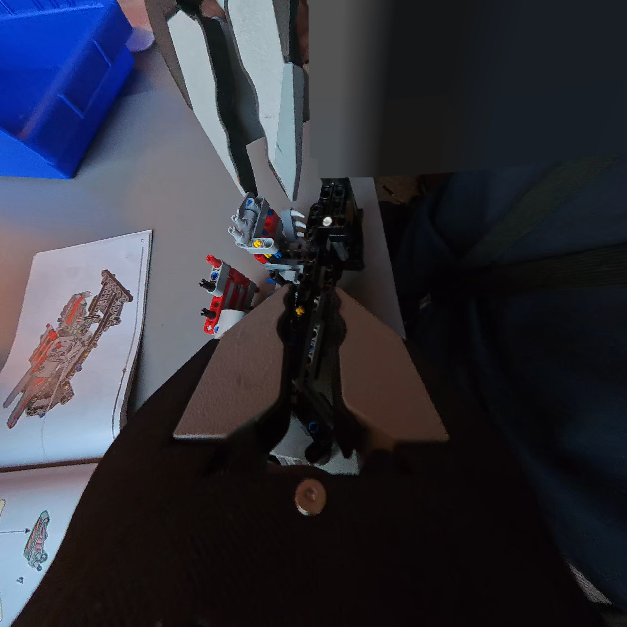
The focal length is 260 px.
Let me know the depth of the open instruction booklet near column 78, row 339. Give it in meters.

0.224 m

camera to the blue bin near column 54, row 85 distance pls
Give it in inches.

9.8 in

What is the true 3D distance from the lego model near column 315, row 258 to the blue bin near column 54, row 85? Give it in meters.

0.326 m

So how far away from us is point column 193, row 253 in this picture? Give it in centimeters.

23.3 cm

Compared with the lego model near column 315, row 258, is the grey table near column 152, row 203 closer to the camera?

Nope

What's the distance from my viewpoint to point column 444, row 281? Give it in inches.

6.9 in

